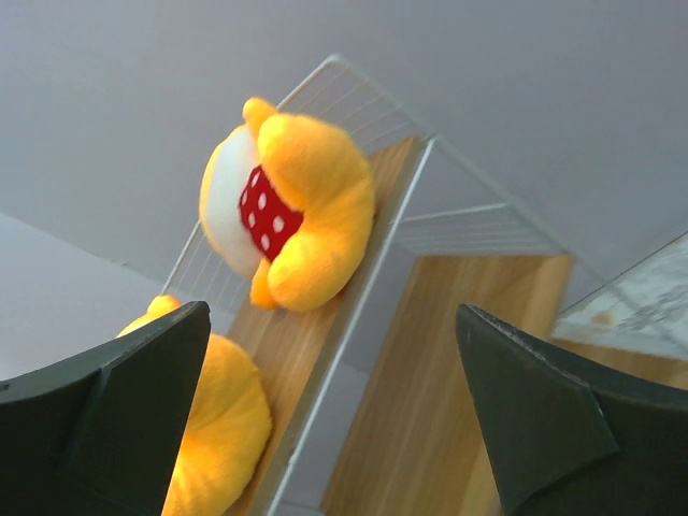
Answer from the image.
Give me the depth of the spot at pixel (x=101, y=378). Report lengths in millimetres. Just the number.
82

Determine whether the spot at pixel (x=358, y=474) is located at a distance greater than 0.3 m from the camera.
yes

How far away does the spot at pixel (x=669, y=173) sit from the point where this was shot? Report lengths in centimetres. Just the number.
45.7

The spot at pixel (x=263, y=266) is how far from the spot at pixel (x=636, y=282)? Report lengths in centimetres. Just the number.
48.9

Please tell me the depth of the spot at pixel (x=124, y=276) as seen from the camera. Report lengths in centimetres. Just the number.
52.1

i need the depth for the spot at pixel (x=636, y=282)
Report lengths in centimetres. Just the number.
52.1

